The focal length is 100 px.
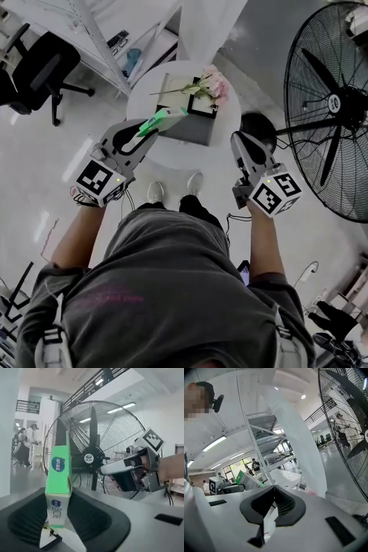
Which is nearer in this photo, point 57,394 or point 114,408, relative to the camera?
point 114,408

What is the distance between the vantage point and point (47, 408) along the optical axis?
4454 mm

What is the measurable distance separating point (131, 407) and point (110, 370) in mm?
1464

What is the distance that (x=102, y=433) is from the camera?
69.6cm

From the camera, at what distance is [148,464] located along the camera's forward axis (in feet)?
0.923

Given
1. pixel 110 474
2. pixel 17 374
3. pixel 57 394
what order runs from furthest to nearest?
pixel 57 394 > pixel 17 374 > pixel 110 474

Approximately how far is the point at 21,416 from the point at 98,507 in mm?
5901

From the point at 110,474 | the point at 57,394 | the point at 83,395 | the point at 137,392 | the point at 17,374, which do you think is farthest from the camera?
the point at 57,394

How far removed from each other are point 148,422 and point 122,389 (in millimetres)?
1323

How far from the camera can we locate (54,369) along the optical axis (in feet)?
12.227

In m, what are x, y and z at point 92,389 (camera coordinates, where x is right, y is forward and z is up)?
(0.164, 3.516, 2.730)

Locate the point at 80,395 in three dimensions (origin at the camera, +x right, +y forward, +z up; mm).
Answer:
(-371, 4120, 2964)

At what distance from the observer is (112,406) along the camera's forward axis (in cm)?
63.2

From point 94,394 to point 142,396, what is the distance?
5.356ft

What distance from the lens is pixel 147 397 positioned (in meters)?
2.868

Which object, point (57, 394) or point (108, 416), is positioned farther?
point (57, 394)

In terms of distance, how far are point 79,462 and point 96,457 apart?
0.383 feet

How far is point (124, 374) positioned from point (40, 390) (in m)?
4.805

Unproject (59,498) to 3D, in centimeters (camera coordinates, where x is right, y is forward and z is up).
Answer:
(-3.0, 9.8, -4.0)

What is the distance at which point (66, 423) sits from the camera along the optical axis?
0.704 m

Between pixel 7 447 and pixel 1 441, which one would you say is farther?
pixel 7 447

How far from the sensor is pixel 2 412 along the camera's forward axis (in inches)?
16.25

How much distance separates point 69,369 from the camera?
3.944 meters
